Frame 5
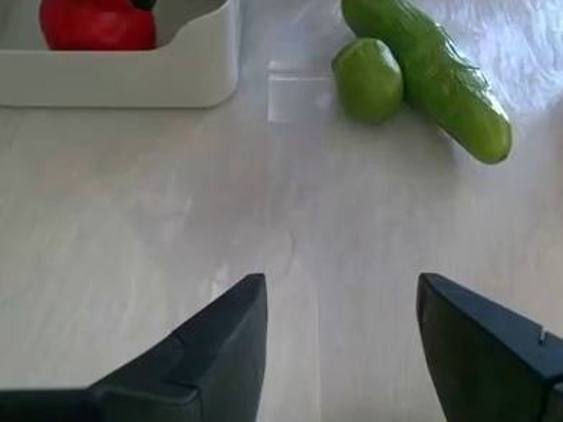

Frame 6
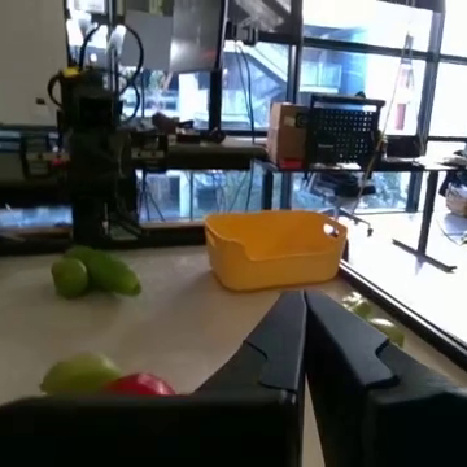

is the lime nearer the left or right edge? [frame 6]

left

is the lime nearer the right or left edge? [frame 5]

right

